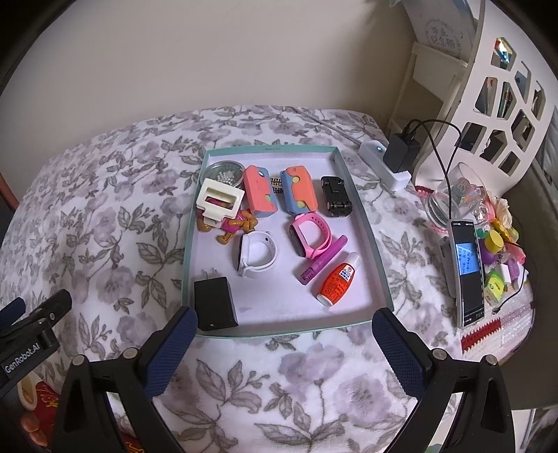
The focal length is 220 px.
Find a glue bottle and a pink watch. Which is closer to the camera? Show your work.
Glue bottle: at (338, 282), depth ≈ 23.3 cm
Pink watch: at (301, 246), depth ≈ 25.7 cm
Compare the depths: 23.3 < 25.7
Closer to the camera: glue bottle
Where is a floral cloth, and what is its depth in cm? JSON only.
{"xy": [97, 227], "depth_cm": 27.7}
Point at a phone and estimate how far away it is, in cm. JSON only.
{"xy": [464, 246], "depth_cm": 23.3}
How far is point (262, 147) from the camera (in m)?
0.34
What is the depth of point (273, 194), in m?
0.29
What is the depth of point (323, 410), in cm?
17.9
